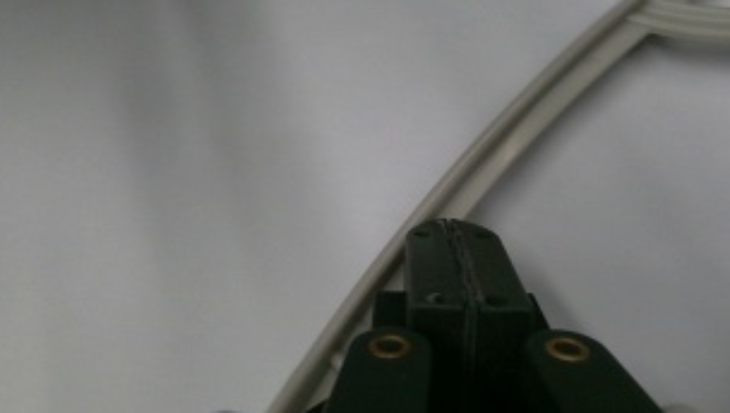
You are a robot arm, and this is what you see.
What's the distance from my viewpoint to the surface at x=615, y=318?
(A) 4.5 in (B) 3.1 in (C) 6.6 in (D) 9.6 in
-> (A)
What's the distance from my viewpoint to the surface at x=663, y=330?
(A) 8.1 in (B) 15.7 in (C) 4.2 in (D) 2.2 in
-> (C)
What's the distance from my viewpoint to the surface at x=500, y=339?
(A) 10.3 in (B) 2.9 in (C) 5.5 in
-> (B)
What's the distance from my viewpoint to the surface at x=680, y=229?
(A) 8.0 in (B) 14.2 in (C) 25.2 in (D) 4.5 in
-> (D)
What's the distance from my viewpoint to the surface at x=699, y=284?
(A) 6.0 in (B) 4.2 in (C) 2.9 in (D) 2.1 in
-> (B)
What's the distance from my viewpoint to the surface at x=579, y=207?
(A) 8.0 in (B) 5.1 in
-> (B)
